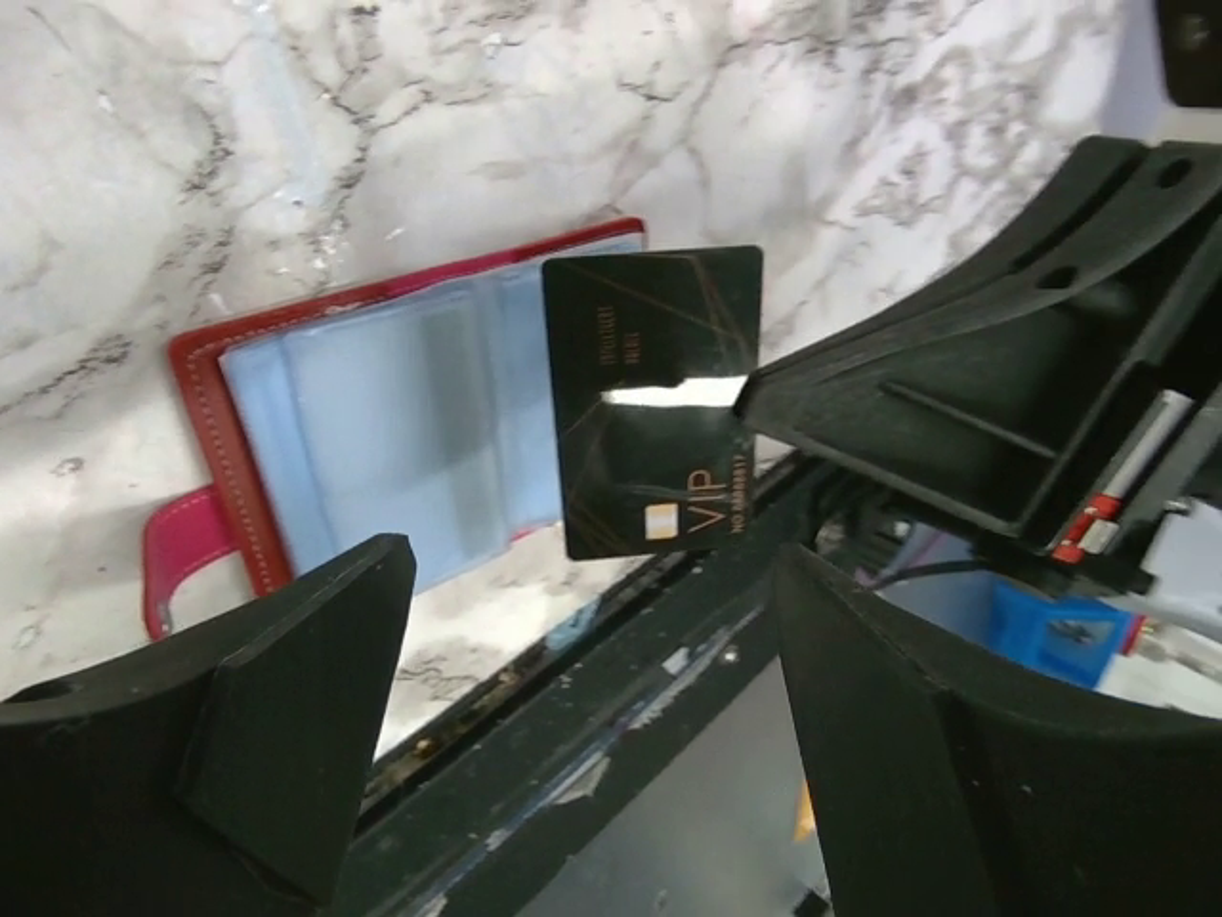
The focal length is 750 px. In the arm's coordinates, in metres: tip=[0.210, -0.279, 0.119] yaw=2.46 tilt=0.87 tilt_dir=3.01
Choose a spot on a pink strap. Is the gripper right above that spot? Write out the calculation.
Pink strap: at (188, 535)
Going straight down, the gripper lands at: (356, 430)
Offset right in the image ≈ -0.047 m
Offset up in the image ≈ -0.019 m
Image right, in the arm's axes = (cos(yaw), sin(yaw)) = (cos(2.46), sin(2.46)) = (-0.777, 0.630)
Image up, in the arm's axes = (-sin(yaw), cos(yaw)) = (-0.630, -0.777)
Move = offset right × image right + offset up × image up = -0.047 × (-0.777, 0.630) + (-0.019) × (-0.630, -0.777) = (0.048, -0.015) m
Target = tip + move = (0.210, -0.279) + (0.048, -0.015) = (0.258, -0.294) m
Length of the move = √(0.048² + (-0.015)²) = 0.050 m
Lined up (within 0.02 m)? 0.050 ≥ 0.02, so no
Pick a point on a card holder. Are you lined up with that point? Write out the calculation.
Card holder: at (396, 415)
Going straight down, the gripper lands at: (356, 430)
Offset right in the image ≈ 0.012 m
Offset up in the image ≈ 0.001 m
Image right, in the arm's axes = (cos(yaw), sin(yaw)) = (cos(2.46), sin(2.46)) = (-0.777, 0.630)
Image up, in the arm's axes = (-sin(yaw), cos(yaw)) = (-0.630, -0.777)
Move = offset right × image right + offset up × image up = 0.012 × (-0.777, 0.630) + 0.001 × (-0.630, -0.777) = (-0.010, 0.007) m
Target = tip + move = (0.210, -0.279) + (-0.010, 0.007) = (0.200, -0.272) m
Length of the move = √((-0.010)² + 0.007²) = 0.012 m
Lined up (within 0.02 m)? 0.012 < 0.02, so yes
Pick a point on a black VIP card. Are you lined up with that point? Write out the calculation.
Black VIP card: at (655, 329)
Going straight down, the gripper lands at: (356, 430)
Offset right in the image ≈ 0.045 m
Offset up in the image ≈ 0.033 m
Image right, in the arm's axes = (cos(yaw), sin(yaw)) = (cos(2.46), sin(2.46)) = (-0.777, 0.630)
Image up, in the arm's axes = (-sin(yaw), cos(yaw)) = (-0.630, -0.777)
Move = offset right × image right + offset up × image up = 0.045 × (-0.777, 0.630) + 0.033 × (-0.630, -0.777) = (-0.056, 0.003) m
Target = tip + move = (0.210, -0.279) + (-0.056, 0.003) = (0.154, -0.276) m
Length of the move = √((-0.056)² + 0.003²) = 0.056 m
Lined up (within 0.02 m)? 0.056 ≥ 0.02, so no
